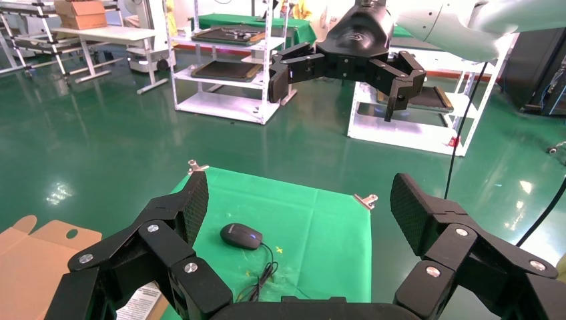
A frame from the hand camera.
lens-to-spot at pixel <8, 161> distance (m):
2.10
straight-line distance the spot at pixel <100, 207> to the spot at pixel <8, 161> (m):
0.98
the spot at pixel <323, 216>–the spot at pixel <220, 183> distance (m):
0.34
depth gap the spot at pixel <368, 147> vs the spot at pixel <100, 207> (m):
0.73
